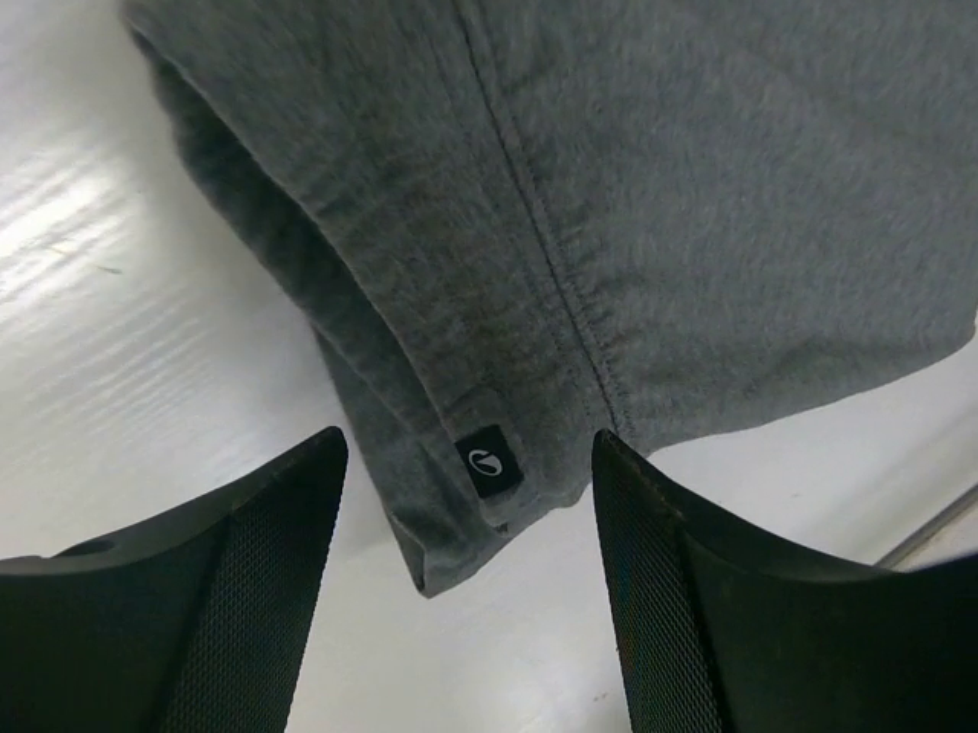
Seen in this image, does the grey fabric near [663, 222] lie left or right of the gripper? right
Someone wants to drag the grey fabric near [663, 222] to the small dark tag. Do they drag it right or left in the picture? left
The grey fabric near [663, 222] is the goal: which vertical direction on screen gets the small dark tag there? up
